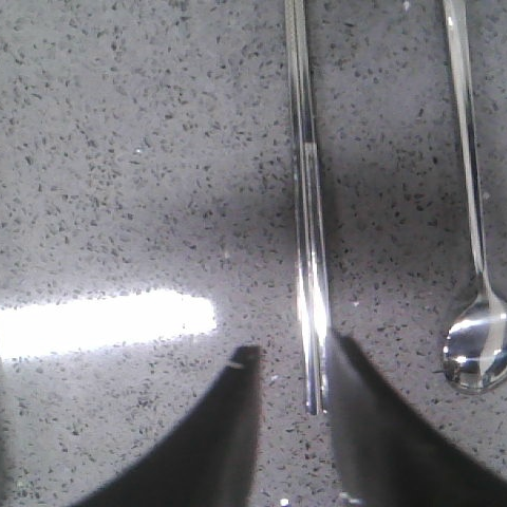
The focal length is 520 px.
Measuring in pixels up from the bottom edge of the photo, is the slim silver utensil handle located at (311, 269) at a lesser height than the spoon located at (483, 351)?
no
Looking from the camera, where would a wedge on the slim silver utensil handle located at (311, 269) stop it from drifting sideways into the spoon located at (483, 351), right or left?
right
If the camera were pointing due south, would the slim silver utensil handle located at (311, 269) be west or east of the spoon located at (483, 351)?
east
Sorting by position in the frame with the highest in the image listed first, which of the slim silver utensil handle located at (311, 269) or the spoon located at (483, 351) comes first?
the slim silver utensil handle
